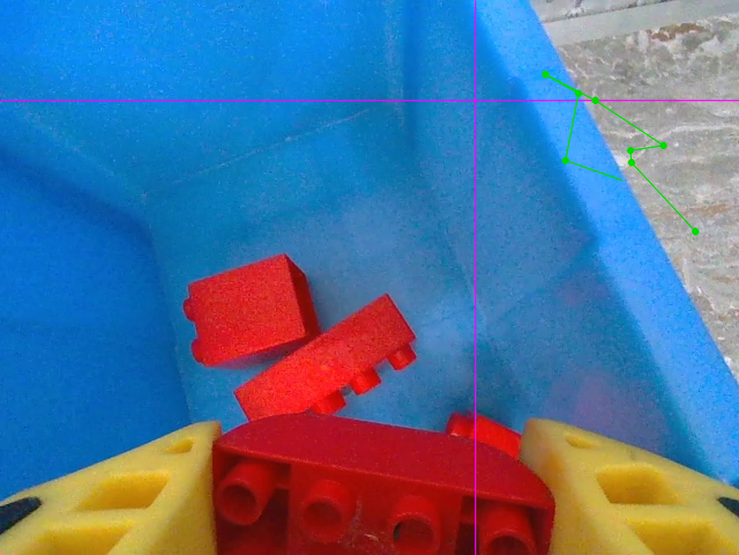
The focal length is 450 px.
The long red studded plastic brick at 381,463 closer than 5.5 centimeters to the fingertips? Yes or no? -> Yes.
